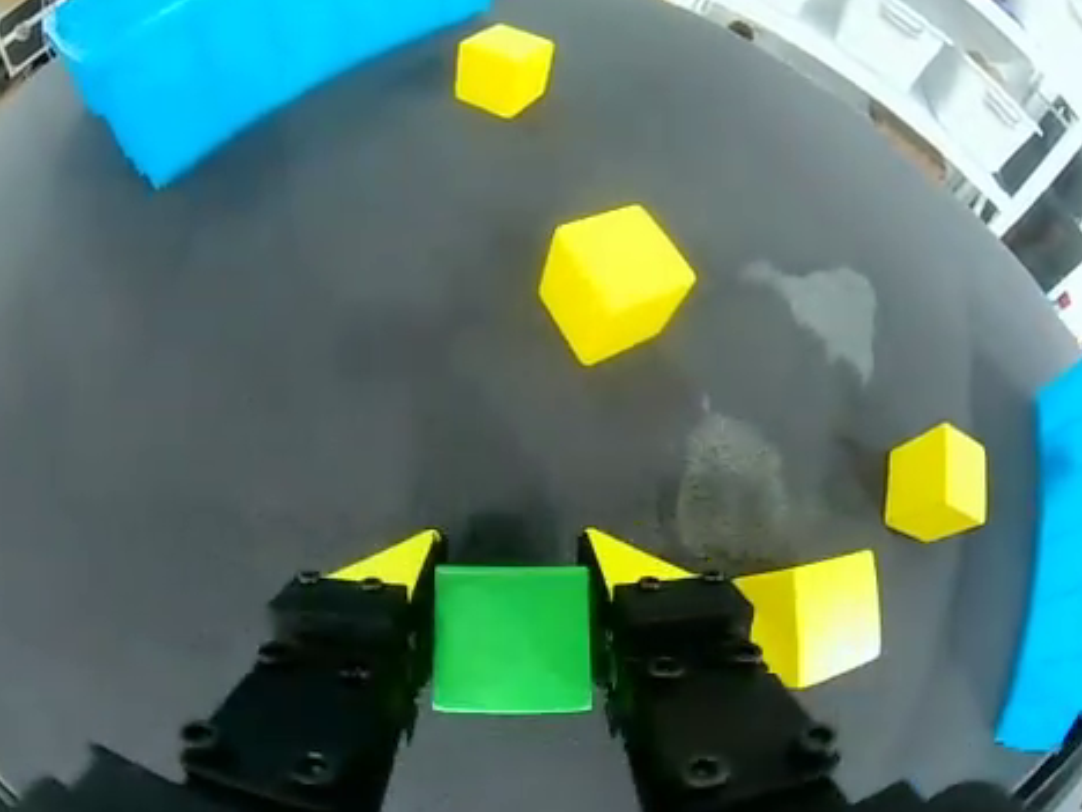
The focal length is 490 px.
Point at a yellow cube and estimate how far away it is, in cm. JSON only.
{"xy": [618, 278], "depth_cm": 11.6}
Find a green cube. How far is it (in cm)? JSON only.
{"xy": [509, 621], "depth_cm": 8.4}
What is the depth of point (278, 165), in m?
0.16
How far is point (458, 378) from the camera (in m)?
0.13
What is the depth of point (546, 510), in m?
0.12
